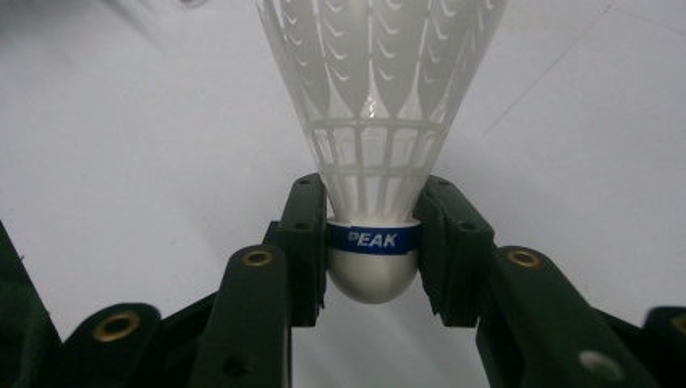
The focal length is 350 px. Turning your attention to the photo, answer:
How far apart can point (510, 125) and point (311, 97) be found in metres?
0.15

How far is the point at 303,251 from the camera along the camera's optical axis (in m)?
0.07

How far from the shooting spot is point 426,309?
0.475 feet

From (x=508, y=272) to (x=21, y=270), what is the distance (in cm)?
21.8

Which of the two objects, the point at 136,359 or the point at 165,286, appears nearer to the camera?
the point at 136,359

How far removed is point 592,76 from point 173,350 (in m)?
0.23

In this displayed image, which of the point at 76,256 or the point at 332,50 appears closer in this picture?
the point at 332,50

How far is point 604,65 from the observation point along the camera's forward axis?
0.20 m

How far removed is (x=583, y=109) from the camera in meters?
0.18

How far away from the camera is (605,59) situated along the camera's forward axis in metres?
0.20

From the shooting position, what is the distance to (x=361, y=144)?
0.07 m

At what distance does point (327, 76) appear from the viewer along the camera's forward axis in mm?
65

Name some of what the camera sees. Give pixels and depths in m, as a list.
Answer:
- white shuttlecock [381,122]: 0.066 m

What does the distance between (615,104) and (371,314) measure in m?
0.17

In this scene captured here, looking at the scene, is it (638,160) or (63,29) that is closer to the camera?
(638,160)

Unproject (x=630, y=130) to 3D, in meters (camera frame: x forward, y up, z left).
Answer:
(0.177, 0.032, -0.146)

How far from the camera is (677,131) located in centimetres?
17.4

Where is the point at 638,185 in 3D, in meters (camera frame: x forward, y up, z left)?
(0.162, 0.004, -0.138)
